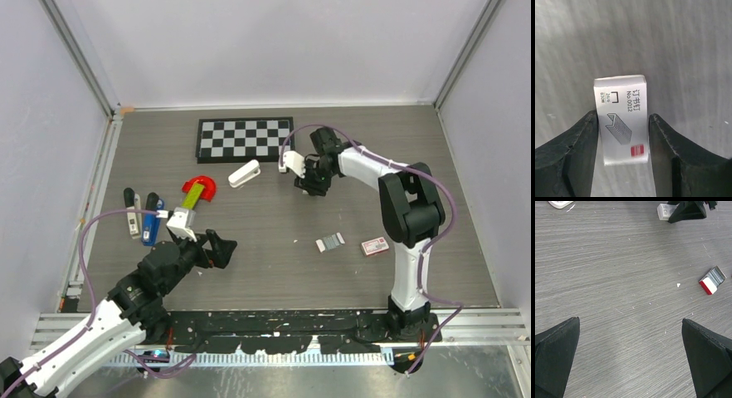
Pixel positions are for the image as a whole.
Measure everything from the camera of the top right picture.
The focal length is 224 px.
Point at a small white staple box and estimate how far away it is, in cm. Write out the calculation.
Location: (621, 118)
Endpoints: (619, 76), (625, 163)
Size in the image = sqrt((625 - 619)^2 + (163 - 76)^2) = 87 px
True size: about 5.9 cm
Distance = focal length * true size / size in the image = 224 * 5.9 / 87 = 15.2 cm
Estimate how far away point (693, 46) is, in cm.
14.2
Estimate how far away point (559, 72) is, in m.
0.135
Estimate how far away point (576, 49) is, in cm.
13.1
